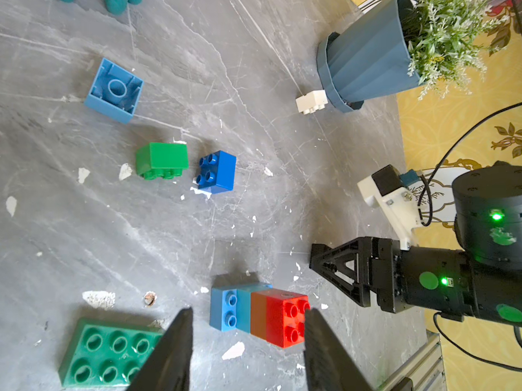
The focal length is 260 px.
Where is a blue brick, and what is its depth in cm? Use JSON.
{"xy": [113, 96], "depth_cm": 19.5}
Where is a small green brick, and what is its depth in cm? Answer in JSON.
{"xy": [108, 352], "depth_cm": 17.0}
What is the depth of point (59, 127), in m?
0.19
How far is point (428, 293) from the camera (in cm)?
23.5
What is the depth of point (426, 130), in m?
0.69
